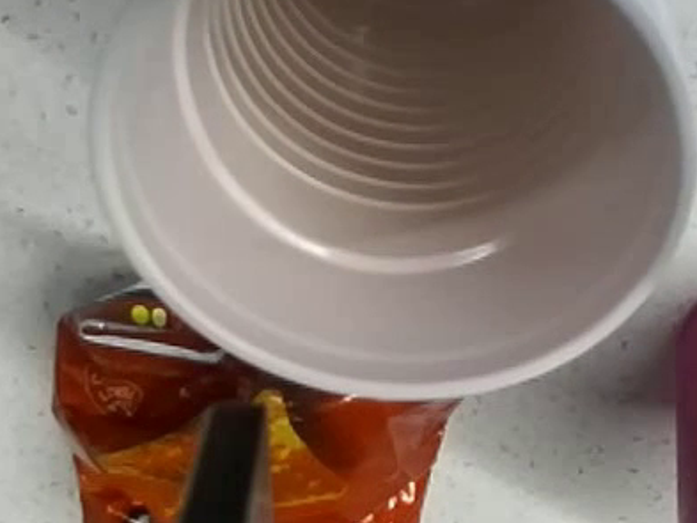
I want to know how far the surface at (632, 472) is from the camera. Round it. 41 cm
In this image, is the surface at (453, 39) over 50 cm away from the camera? Write 1 for yes and 0 for no. 0
From where the camera sits, does the surface at (208, 477) lie nearer than the surface at (454, 417)? Write 1 for yes and 0 for no. 1
